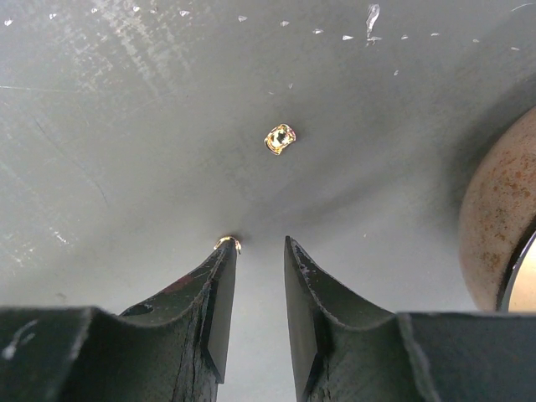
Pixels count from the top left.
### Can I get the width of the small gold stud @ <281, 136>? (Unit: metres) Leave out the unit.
0.012

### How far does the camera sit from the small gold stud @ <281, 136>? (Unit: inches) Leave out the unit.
5.5

